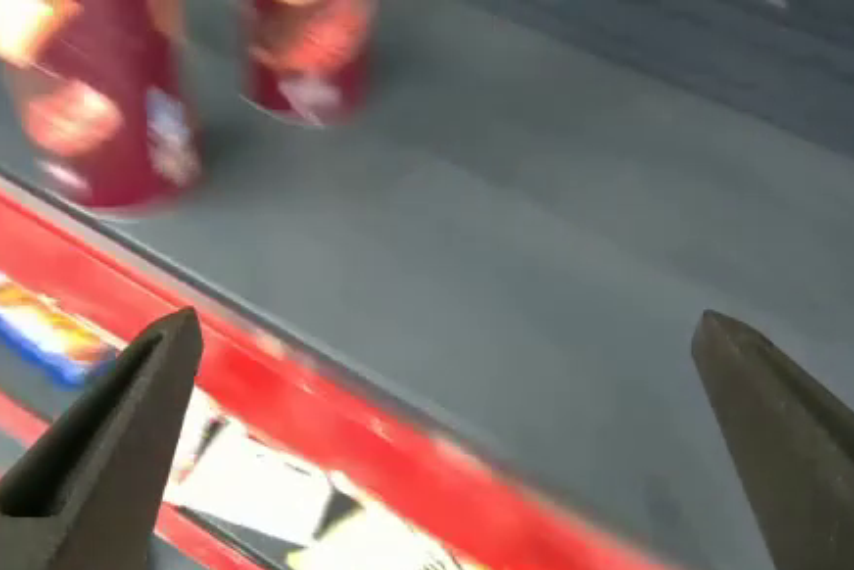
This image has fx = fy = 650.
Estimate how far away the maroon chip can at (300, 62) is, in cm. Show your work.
Physical size ≈ 5.8 cm
Opposite edges: (247, 62), (367, 62)
Apparent size = 367 - 247 = 120 px
Depth = focal length × physical size / apparent size = 650 × 5.8 / 120 = 31.4 cm
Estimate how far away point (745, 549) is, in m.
0.218
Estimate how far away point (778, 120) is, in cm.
38.2
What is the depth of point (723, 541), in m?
0.218
